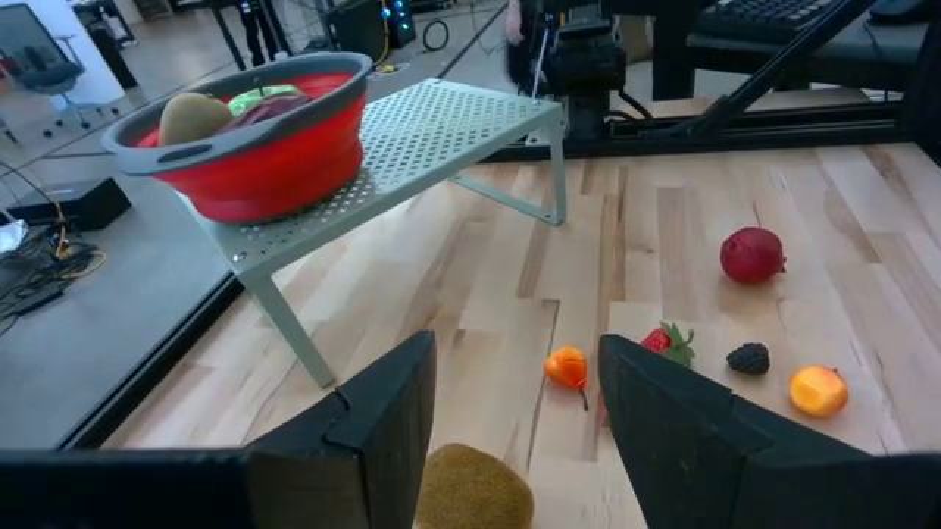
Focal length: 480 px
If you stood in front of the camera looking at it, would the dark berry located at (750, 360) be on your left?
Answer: yes
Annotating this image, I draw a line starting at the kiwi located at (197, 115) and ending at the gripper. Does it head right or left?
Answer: right
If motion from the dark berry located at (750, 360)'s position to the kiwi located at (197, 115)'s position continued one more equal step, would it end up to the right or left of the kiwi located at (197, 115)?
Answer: left
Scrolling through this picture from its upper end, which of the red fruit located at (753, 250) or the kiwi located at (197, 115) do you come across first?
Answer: the kiwi
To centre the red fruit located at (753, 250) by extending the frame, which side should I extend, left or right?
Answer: right
